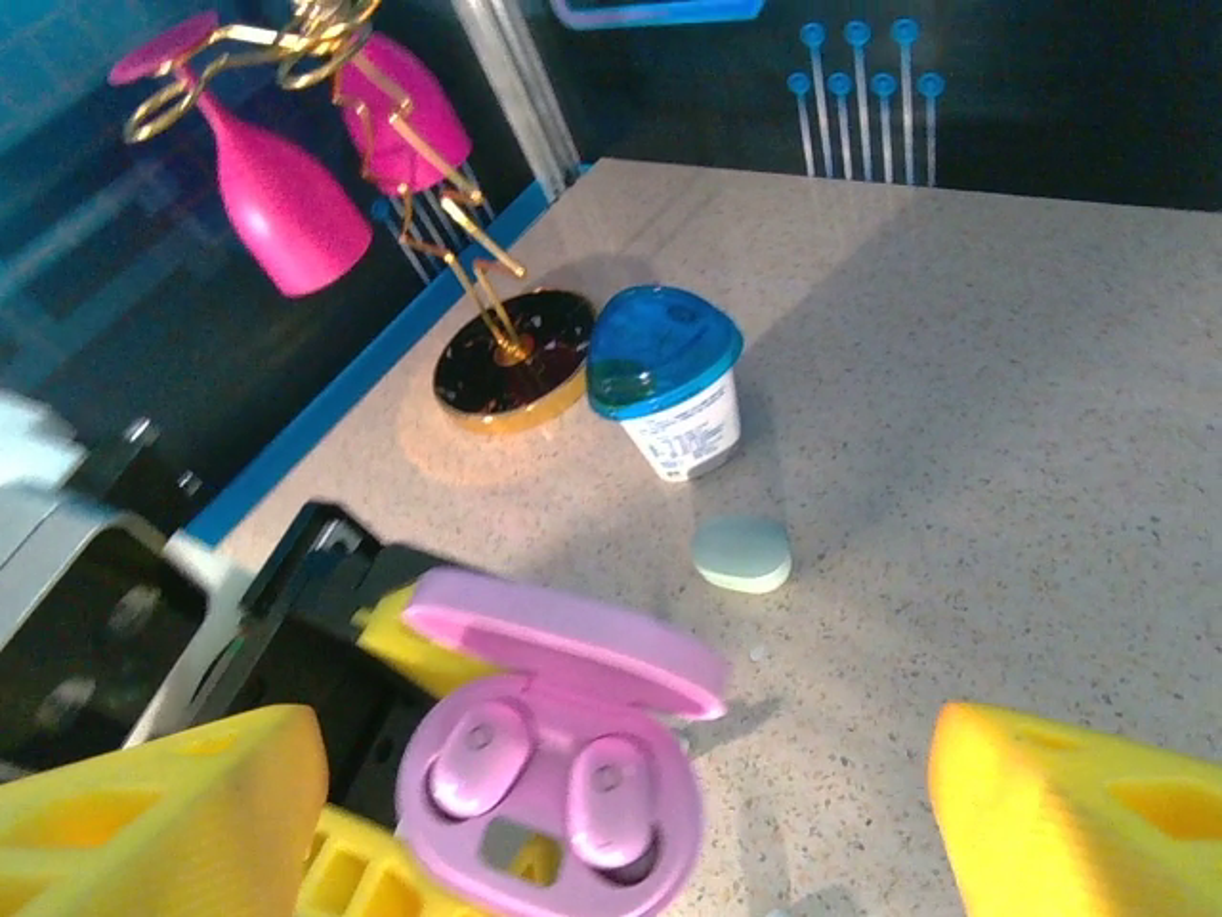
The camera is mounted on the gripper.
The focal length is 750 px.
### Which is narrower when measured in real life, the blue-lidded cup or the mint pebble-shaped case near (743, 554)?
1) the mint pebble-shaped case
2) the blue-lidded cup
1

### If the mint pebble-shaped case near (743, 554) marks the destination, how far should the blue-lidded cup near (669, 383) travel left/right, up/down and forward/back as the camera sees it?
1) 4.3 cm to the left / 9.9 cm up / 0.0 cm forward
2) 4.3 cm to the left / 9.9 cm down / 0.0 cm forward
3) 4.3 cm to the right / 9.9 cm down / 0.0 cm forward
4) 4.3 cm to the right / 9.9 cm up / 0.0 cm forward
3

